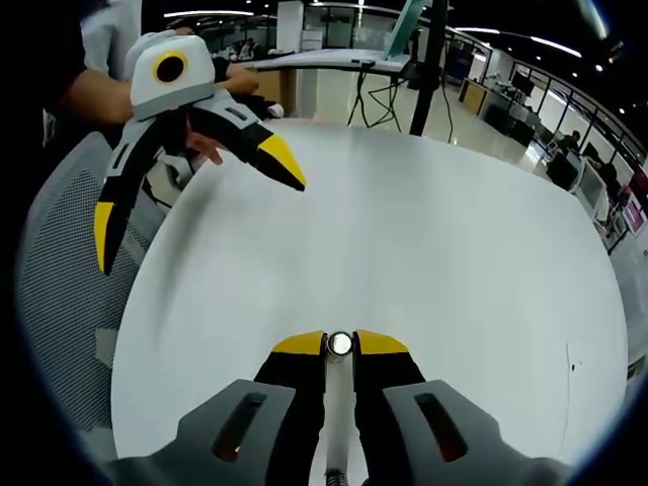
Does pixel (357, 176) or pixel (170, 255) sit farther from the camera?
Pixel (357, 176)
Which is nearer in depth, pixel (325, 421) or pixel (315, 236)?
Pixel (325, 421)
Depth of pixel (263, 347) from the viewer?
15.0 cm
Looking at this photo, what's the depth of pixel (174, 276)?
17.7 cm
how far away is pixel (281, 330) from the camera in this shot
16.0 cm
